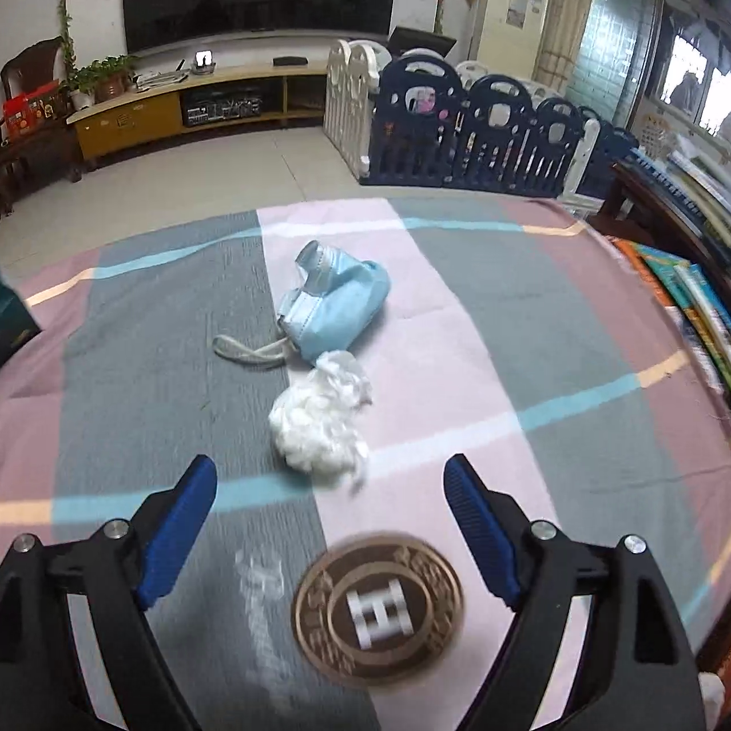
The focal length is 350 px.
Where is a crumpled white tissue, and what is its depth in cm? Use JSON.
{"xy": [320, 421], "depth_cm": 16.0}
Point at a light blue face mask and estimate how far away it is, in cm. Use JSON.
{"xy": [337, 306], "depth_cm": 19.9}
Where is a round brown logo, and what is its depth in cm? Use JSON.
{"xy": [377, 607], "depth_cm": 13.6}
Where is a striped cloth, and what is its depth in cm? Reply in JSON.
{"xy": [515, 321], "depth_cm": 24.3}
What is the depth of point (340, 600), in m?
0.138
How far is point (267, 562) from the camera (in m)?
0.147
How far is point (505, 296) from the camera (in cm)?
25.9
